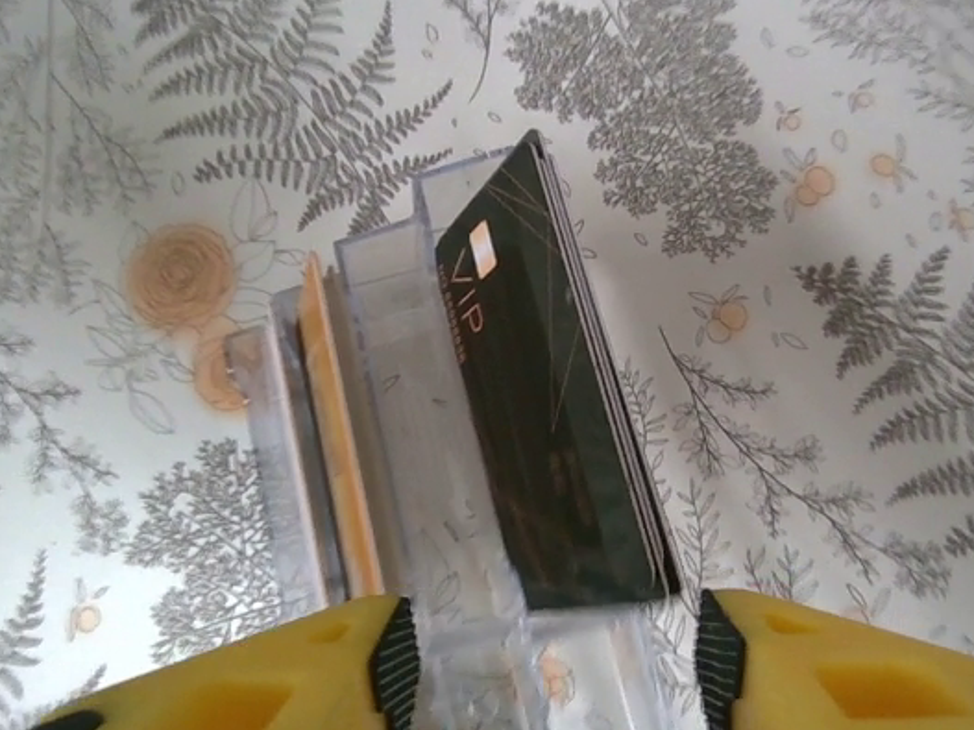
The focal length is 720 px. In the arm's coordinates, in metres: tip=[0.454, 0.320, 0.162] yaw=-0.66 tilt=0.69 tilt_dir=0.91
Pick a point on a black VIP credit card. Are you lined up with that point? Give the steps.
Black VIP credit card: pixel (573, 490)
Going straight down, the gripper lands at: (556, 595)
Error right in the picture ≈ 0.004 m
Error up in the picture ≈ 0.019 m
Picture right, in the arm's axes = (cos(yaw), sin(yaw)) = (cos(-0.66), sin(-0.66)) = (0.790, -0.613)
Picture up, in the arm's axes = (-sin(yaw), cos(yaw)) = (0.613, 0.790)
Move = error right × picture right + error up × picture up = 0.004 × (0.790, -0.613) + 0.019 × (0.613, 0.790) = (0.015, 0.013) m
New position = tip + move = (0.454, 0.320) + (0.015, 0.013) = (0.469, 0.333) m
Length of the move = √(0.015² + 0.013²) = 0.01985 m
Lined up (within 0.02 m)? 0.01985 < 0.02, so yes
